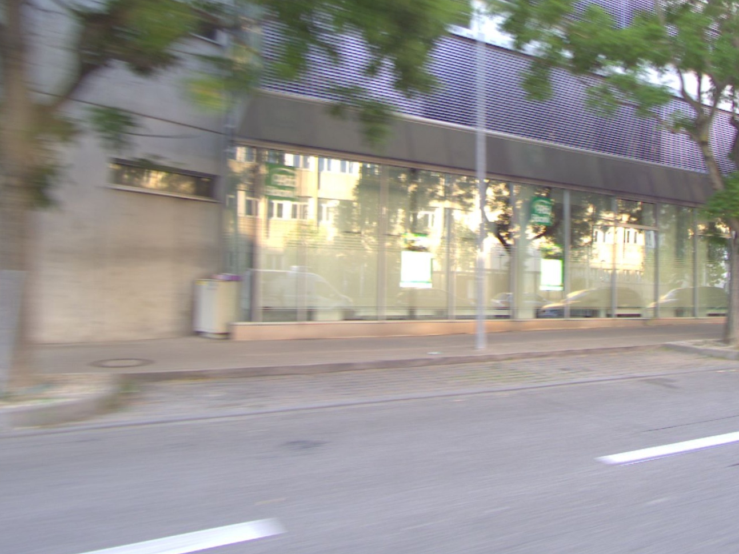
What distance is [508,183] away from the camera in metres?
14.2

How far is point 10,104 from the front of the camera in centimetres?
637

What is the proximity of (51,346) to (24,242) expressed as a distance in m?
3.71

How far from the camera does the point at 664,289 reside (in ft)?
56.2

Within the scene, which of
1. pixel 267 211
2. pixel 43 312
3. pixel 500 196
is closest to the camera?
pixel 43 312

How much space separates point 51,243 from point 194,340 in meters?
2.83

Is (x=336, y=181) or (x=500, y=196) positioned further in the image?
(x=500, y=196)

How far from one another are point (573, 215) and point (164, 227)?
1170cm

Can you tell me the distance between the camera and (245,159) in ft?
38.3

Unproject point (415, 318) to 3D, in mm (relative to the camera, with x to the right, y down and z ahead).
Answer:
(1090, 944, 13094)

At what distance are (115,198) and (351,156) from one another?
4.69 meters

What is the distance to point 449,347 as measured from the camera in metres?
10.6

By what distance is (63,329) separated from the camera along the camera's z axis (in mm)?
10412

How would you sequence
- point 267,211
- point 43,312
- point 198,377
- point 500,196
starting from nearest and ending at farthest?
point 198,377 < point 43,312 < point 267,211 < point 500,196

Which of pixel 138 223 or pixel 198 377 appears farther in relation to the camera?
pixel 138 223

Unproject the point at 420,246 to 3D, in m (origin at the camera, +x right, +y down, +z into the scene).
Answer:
(1.23, -0.69, 13.19)

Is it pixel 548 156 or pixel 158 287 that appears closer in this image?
pixel 158 287

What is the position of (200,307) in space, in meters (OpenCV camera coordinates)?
(-3.33, 0.59, 11.65)

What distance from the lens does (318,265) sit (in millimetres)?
12410

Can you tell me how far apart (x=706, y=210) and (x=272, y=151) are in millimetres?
9194

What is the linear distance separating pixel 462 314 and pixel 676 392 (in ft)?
26.4

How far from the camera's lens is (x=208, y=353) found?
30.7ft

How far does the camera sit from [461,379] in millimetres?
8333
